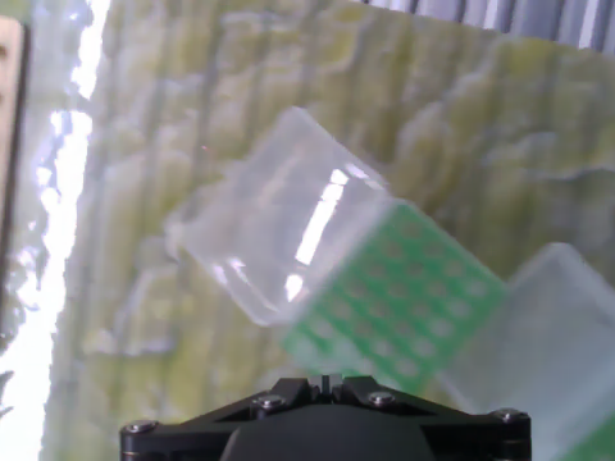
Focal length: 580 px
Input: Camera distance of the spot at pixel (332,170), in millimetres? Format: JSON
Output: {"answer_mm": 487}
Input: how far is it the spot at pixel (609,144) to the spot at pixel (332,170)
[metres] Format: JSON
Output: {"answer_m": 0.229}
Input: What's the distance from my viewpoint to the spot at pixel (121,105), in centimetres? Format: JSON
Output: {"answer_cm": 49.9}
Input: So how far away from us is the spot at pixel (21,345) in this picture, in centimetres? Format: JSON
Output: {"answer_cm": 52.2}
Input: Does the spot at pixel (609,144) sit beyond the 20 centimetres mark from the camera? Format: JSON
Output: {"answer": true}
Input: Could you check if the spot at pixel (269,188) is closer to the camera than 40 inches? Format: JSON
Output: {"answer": true}
